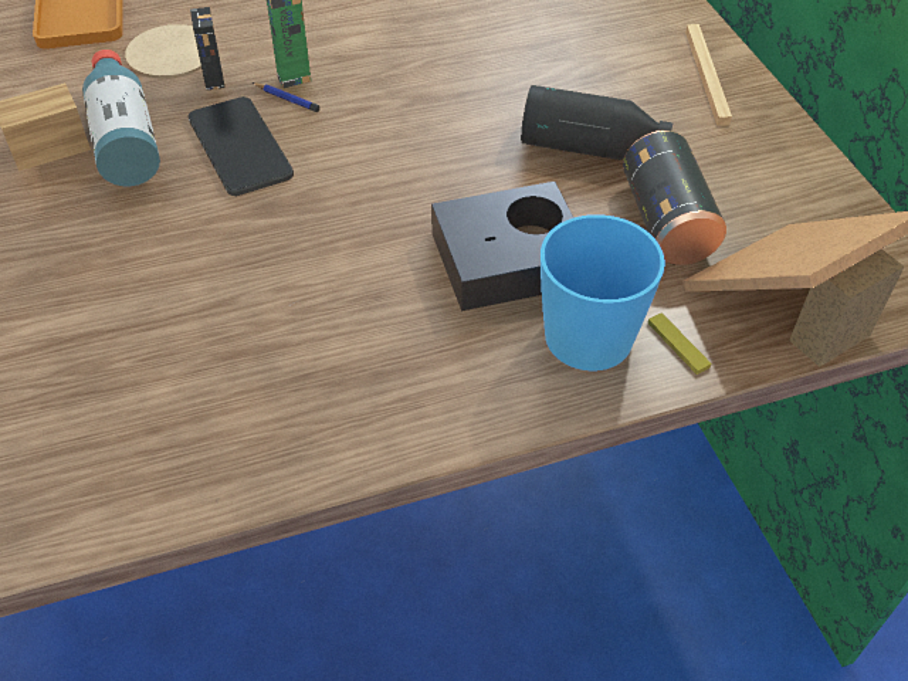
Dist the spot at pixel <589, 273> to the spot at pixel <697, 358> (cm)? 12
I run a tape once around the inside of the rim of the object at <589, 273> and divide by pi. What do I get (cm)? 9
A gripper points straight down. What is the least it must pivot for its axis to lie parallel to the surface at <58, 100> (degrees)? 90
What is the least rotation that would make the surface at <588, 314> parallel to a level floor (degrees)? 85
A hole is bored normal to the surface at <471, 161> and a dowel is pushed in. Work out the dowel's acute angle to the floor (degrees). 90
